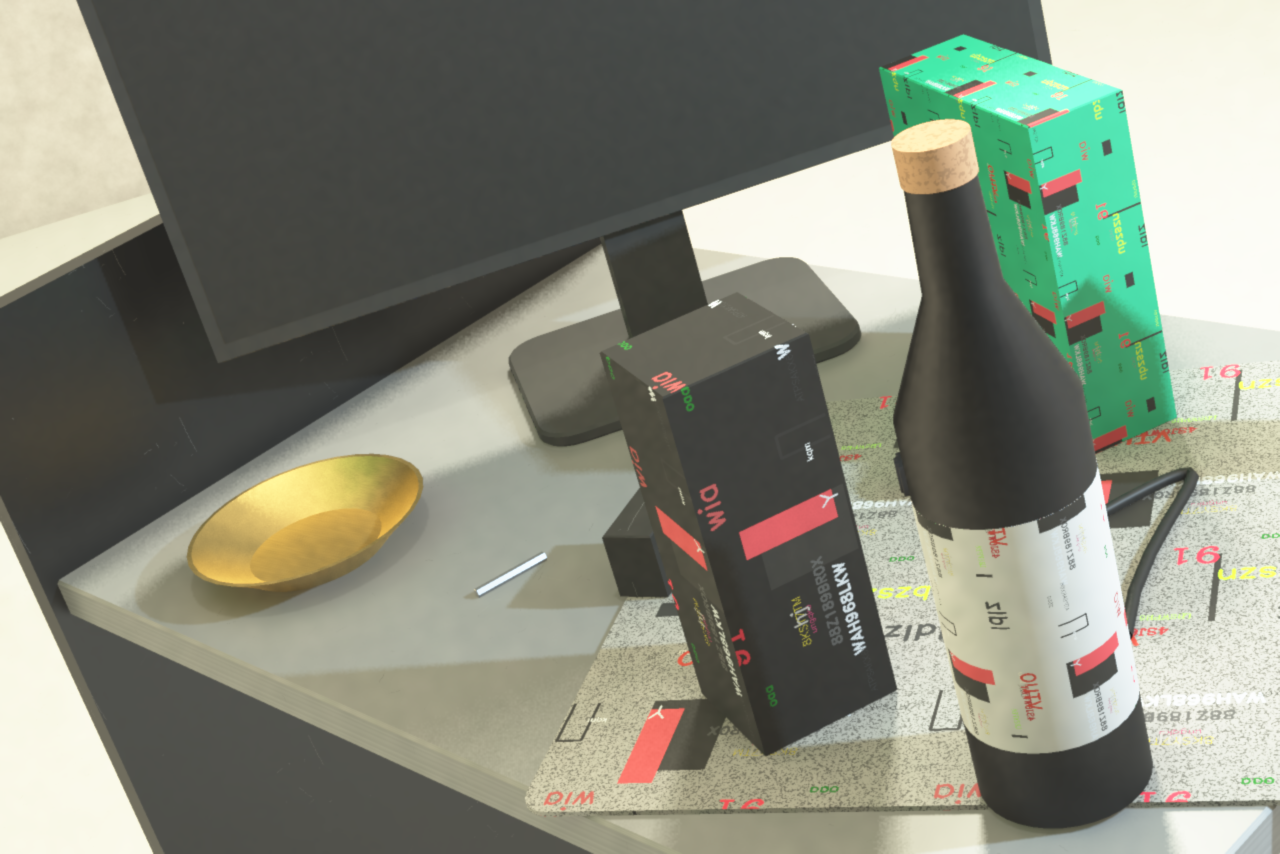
(1) Report the depth value at the box seen at (1057, 214). Report lengths in mm.
Solution: 1087
(2) For this photo, is point (1033, 292) or the plate seen at (306, 523) closer to the camera?
Solution: point (1033, 292)
(3) Which is the far one, point (824, 438) or the monitor seen at (500, 151)?
Solution: monitor seen at (500, 151)
